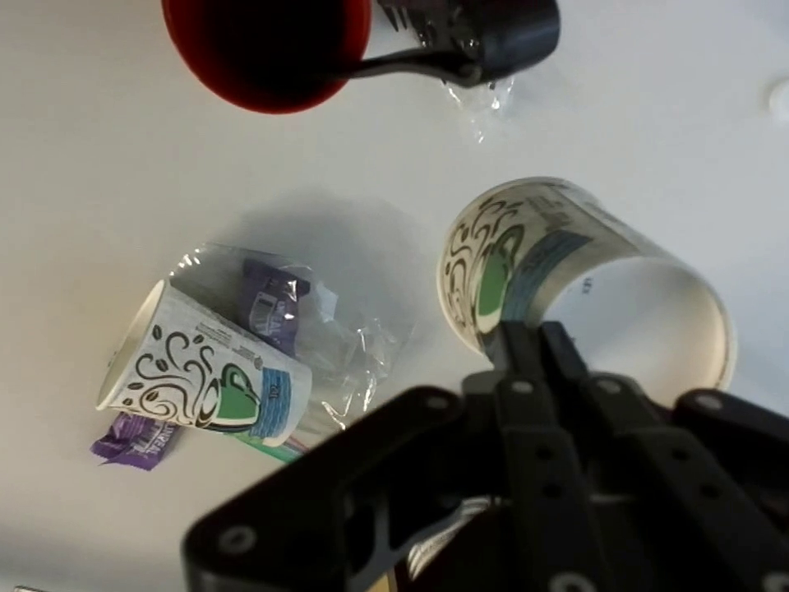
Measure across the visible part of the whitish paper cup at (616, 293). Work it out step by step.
Real size ≈ 9.7 cm
Endpoints: (447, 244), (731, 327)
Size in the image = √((731 − 447)² + (327 − 244)²) = 296 px
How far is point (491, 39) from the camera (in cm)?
15.3
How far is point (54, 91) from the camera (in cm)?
35.6
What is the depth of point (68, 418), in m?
0.439
